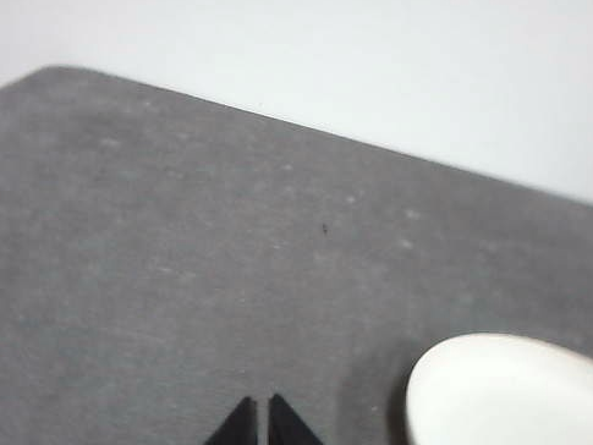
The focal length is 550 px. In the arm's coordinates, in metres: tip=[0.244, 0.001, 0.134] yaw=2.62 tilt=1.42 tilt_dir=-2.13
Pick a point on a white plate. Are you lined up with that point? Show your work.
White plate: at (537, 443)
Where the gripper would land if it went straight down: below the image
Gap right in the image ≈ 0.186 m
Gap up in the image ≈ 0.137 m
Image right, in the arm's axes = (cos(yaw), sin(yaw)) = (cos(2.62), sin(2.62)) = (-0.867, 0.498)
Image up, in the arm's axes = (-sin(yaw), cos(yaw)) = (-0.498, -0.867)
Move = gap right * image right + gap up * image up = 0.186 * (-0.867, 0.498) + 0.137 * (-0.498, -0.867) = (-0.229, -0.026) m
Goal = tip + move = (0.244, 0.001) + (-0.229, -0.026) = (0.015, -0.025) m
Distance to move = sqrt((-0.229)^2 + (-0.026)^2) = 0.230 m
Lined up (within 0.02 m)? 0.230 >= 0.02, so no
